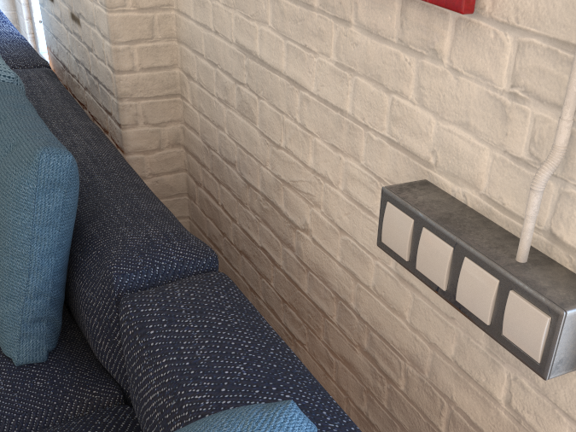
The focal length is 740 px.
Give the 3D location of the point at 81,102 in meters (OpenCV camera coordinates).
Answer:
(-0.67, -0.35, 2.60)

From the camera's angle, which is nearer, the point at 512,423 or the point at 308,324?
the point at 512,423

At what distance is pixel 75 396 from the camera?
142cm

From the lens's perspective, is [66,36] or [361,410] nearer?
[361,410]

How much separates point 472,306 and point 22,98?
1.16 m

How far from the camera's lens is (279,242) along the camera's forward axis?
1.76m

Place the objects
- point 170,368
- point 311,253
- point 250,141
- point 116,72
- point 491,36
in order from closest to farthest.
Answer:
point 491,36 → point 170,368 → point 311,253 → point 250,141 → point 116,72

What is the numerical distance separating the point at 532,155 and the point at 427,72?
0.25m

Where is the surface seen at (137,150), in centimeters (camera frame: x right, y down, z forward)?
(-42, -18, 223)

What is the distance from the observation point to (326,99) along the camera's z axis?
1.45 meters

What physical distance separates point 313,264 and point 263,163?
29 centimetres

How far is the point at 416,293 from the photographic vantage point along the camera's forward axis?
49.6 inches

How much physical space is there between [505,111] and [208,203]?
50.6 inches

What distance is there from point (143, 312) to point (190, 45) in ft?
3.29

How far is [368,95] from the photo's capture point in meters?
1.31

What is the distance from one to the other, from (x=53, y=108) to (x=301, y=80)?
34.6 inches

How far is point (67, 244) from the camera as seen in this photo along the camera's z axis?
1462 mm

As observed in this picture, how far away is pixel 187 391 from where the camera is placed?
1074mm

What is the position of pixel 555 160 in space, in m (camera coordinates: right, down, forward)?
(0.32, -0.07, 0.89)

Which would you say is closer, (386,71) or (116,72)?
(386,71)

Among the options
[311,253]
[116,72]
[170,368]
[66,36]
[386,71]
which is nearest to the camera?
[170,368]

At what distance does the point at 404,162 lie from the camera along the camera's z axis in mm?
1237

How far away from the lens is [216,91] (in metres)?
1.96
